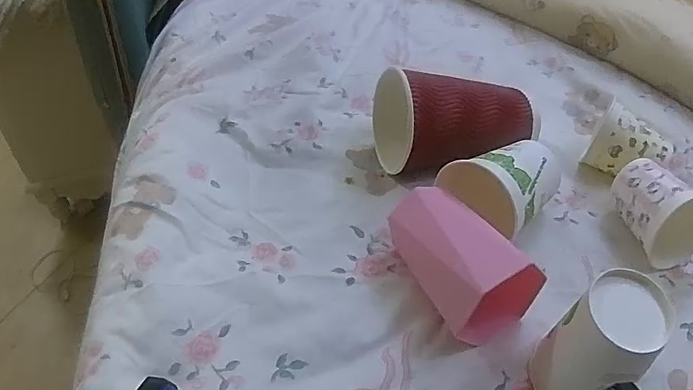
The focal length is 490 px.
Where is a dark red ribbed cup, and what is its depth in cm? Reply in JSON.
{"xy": [431, 120], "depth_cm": 35.0}
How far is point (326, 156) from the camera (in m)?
0.406
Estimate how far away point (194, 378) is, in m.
0.265
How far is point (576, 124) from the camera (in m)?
0.469
